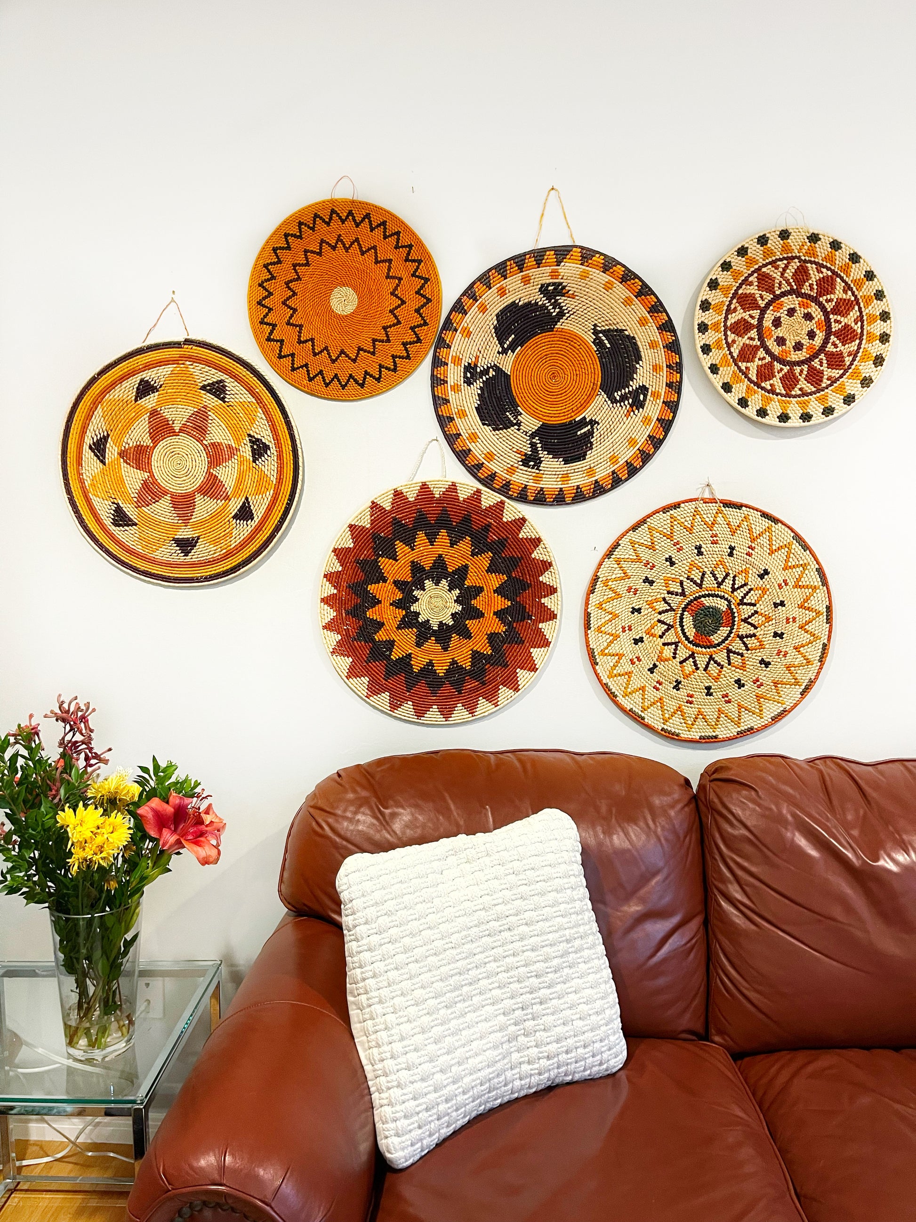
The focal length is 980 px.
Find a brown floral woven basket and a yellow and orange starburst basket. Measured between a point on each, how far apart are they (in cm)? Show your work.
Brown floral woven basket: at (791, 327), depth ≈ 173.1 cm
Yellow and orange starburst basket: at (181, 462), depth ≈ 175.0 cm
Difference in the image plane ≈ 111.2 cm
Depth difference = 175.0 − 173.1 = 1.9 cm
Straight-line distance = √(difference in the image plane² + depth difference²) = √(111.2² + 1.9²) = 111.2 cm
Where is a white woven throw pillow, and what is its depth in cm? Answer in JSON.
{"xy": [474, 976], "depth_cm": 137.8}
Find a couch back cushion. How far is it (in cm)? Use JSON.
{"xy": [522, 787], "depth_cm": 163.5}
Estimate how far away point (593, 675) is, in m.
1.810
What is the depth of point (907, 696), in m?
1.819
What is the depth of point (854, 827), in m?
1.595
